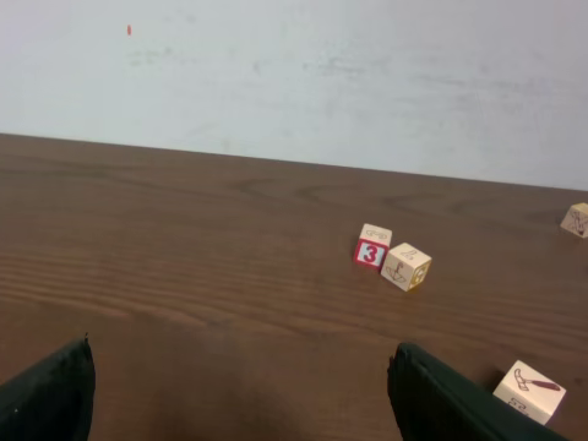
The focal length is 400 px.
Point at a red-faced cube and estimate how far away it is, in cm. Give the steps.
Pixel: (371, 250)
Edge pixels: (367, 265), (379, 226)
Size in the image = √((379 - 367)² + (265 - 226)²) = 41 px
Actual size ≈ 4.1 cm
Depth = focal length · actual size / size in the image = 400 · 4.1 / 41 = 40.0 cm
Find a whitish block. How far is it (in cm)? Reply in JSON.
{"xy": [527, 391], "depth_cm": 25.3}
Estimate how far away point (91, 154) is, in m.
0.59
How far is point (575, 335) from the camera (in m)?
0.34
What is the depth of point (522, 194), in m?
0.57
